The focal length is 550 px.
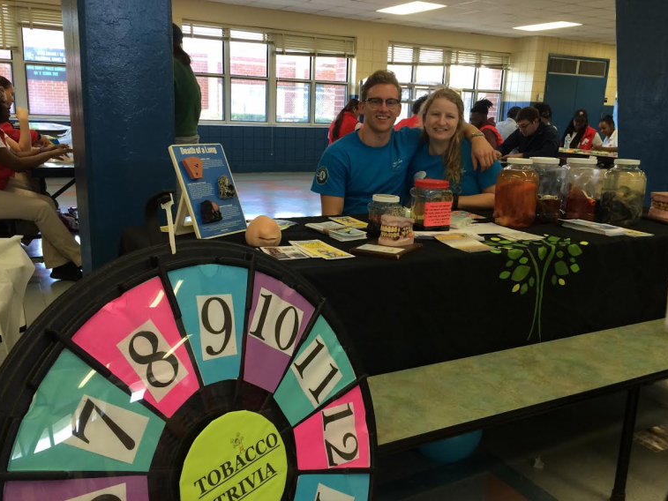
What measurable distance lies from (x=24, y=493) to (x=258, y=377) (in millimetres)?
406

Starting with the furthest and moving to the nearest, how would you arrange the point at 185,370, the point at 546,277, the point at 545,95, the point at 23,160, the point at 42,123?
the point at 545,95, the point at 42,123, the point at 23,160, the point at 546,277, the point at 185,370

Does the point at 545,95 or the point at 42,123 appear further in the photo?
the point at 545,95

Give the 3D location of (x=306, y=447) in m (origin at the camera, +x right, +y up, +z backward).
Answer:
(-0.05, -0.39, -1.08)

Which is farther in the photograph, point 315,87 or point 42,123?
point 315,87

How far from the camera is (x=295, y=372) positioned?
109 centimetres

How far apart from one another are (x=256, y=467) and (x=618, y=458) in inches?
58.9

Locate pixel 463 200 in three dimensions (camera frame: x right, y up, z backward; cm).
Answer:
(59, 23, -250)

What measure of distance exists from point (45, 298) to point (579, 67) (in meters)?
13.7

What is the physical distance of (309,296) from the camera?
1.13 metres

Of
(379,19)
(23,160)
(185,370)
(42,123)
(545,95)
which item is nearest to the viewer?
(185,370)

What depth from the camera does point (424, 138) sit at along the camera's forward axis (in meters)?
2.54

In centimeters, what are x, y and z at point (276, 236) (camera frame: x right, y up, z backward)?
(-18, 4, -168)

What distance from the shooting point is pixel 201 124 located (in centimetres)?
1072

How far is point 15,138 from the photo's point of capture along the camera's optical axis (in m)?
4.81

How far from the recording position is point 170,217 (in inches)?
40.0

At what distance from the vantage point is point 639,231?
86.9 inches

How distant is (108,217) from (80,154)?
0.39m

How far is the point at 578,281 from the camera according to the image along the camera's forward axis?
196 centimetres

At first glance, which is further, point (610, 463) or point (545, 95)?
point (545, 95)

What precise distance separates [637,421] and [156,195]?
232cm

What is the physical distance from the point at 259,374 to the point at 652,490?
1630mm

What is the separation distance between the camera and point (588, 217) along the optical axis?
2.31m
